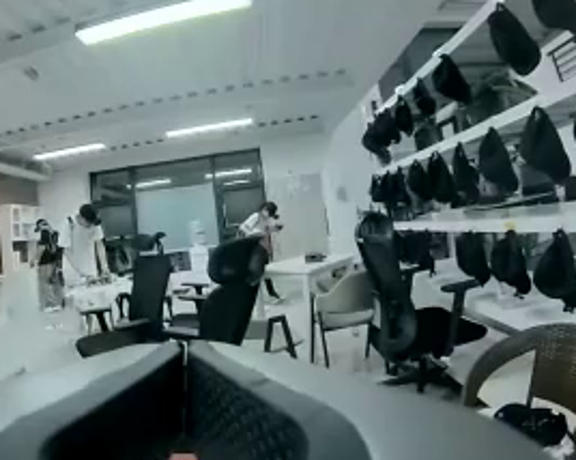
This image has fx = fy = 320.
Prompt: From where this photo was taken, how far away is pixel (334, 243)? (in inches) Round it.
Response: about 204 inches

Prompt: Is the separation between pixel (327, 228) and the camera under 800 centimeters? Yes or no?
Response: yes

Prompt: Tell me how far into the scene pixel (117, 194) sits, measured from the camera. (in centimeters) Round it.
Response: about 406 centimeters

